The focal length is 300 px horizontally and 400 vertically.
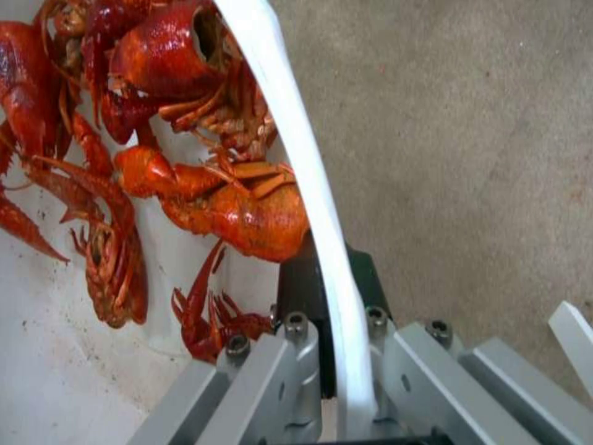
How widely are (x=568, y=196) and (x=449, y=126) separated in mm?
247

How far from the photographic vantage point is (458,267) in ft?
2.098

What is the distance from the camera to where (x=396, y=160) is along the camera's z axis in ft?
2.110

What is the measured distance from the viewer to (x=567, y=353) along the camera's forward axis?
1.937 ft

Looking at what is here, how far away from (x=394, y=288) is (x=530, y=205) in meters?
0.292

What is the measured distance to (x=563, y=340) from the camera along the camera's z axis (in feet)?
1.977

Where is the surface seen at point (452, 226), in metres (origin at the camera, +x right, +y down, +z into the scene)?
(0.327, 0.006, 0.635)

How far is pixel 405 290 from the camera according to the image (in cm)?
65.9

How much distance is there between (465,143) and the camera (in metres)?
0.617

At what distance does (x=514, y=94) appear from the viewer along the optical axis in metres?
0.593

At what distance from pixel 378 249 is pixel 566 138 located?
0.389 meters

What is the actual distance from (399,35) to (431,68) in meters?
0.082

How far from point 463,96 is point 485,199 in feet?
0.537

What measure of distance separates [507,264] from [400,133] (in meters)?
0.298

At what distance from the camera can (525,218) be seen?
1.998 feet

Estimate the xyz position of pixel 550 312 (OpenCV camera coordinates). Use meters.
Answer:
(0.520, 0.139, 0.618)

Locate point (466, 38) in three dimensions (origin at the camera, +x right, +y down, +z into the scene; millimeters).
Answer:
(339, -274, 601)

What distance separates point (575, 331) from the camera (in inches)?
22.93
